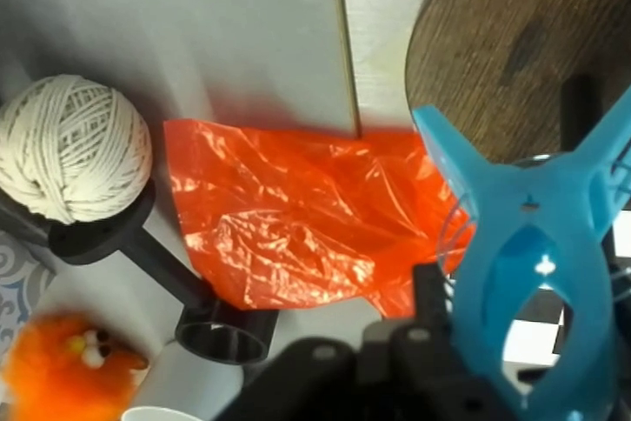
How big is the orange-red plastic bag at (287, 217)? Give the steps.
Actual span ≈ 15.8 cm
Edges: (178, 212), (442, 226)
Span in pixels = √((442 - 178)² + (226 - 212)²) = 264 px
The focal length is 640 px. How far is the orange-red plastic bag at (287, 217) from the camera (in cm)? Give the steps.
Depth = focal length · actual span / span in pixels = 640 · 15.8 / 264 = 38.3 cm
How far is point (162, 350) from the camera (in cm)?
54.3
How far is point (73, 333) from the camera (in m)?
0.544
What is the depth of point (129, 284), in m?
0.505
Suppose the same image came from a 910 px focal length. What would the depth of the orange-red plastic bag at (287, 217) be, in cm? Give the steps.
Depth = focal length · actual span / span in pixels = 910 · 15.8 / 264 = 54.5 cm
